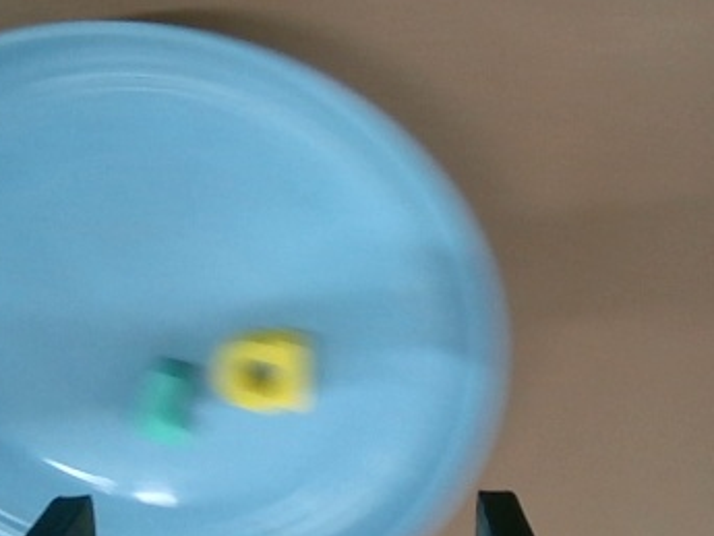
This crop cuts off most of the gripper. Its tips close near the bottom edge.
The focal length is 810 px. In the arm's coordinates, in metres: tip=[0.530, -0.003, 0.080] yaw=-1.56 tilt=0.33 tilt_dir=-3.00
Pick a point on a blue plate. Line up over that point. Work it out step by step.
Blue plate: at (58, 207)
Going straight down, the gripper lands at: (291, 322)
Error right in the image ~ -0.063 m
Error up in the image ~ 0.039 m
Image right, in the arm's axes = (cos(yaw), sin(yaw)) = (cos(-1.56), sin(-1.56)) = (0.011, -1.000)
Image up, in the arm's axes = (-sin(yaw), cos(yaw)) = (1.000, 0.011)
Move = error right * image right + error up * image up = -0.063 * (0.011, -1.000) + 0.039 * (1.000, 0.011) = (0.038, 0.063) m
New position = tip + move = (0.530, -0.003) + (0.038, 0.063) = (0.568, 0.060) m
Length of the move = sqrt(0.038**2 + 0.063**2) = 0.074 m
Lined up before moving (within 0.02 m)? 0.074 >= 0.02, so no
